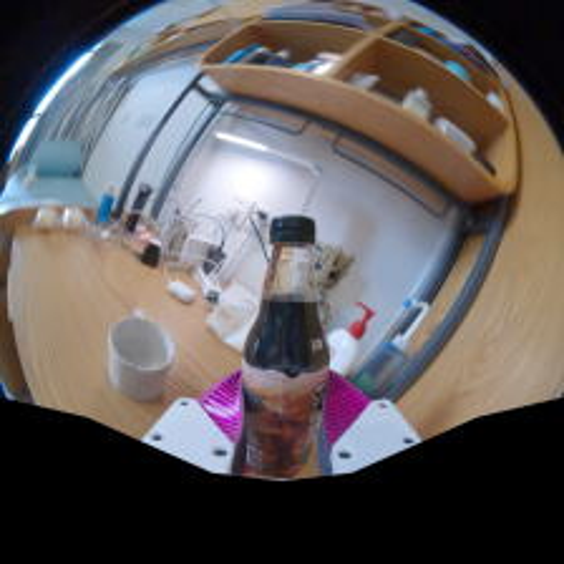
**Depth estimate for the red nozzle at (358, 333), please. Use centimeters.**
About 34.2 cm.

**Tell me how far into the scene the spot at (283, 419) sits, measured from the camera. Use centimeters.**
Roughly 10.2 cm.

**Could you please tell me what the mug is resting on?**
A wooden desk

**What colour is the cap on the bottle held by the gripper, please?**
Black

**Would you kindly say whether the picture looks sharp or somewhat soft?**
Somewhat soft and low-resolution

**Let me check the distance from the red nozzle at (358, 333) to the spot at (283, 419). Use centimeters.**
I'd say 27.1 cm.

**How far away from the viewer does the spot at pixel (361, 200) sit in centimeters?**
Maybe 53.6 cm.

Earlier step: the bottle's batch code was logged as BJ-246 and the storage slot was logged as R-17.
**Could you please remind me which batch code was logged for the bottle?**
The batch code logged for the bottle was BJ-246.

